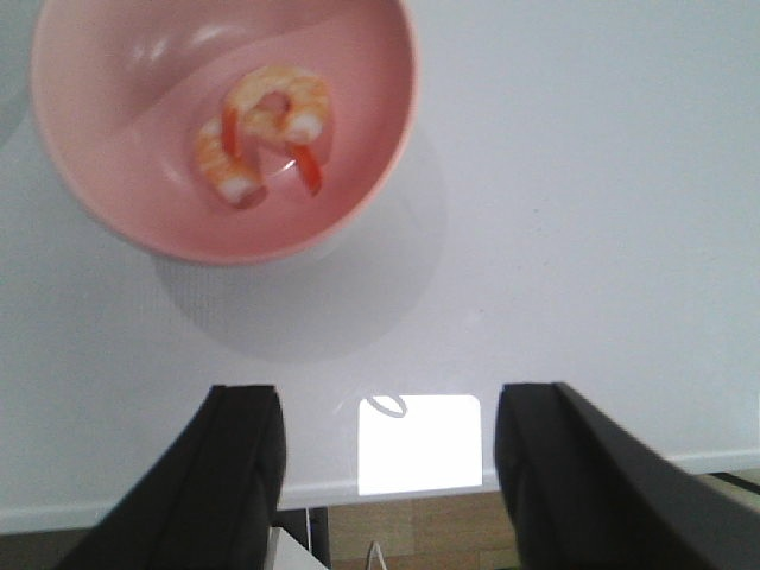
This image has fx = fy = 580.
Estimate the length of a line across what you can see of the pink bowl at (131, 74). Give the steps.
True size: about 12.8 cm
Edges: (40, 131), (409, 131)
Size in the image = 409 - 40 = 369 px
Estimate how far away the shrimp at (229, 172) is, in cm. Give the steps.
True size: about 3.9 cm
Edges: (200, 130), (252, 204)
Size in the image = sqrt((252 - 200)^2 + (204 - 130)^2) = 90 px
Depth = focal length * true size / size in the image = 580 * 3.9 / 90 = 25.1 cm
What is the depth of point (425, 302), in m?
0.28
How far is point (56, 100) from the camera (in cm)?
21.0
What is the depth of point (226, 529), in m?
0.08
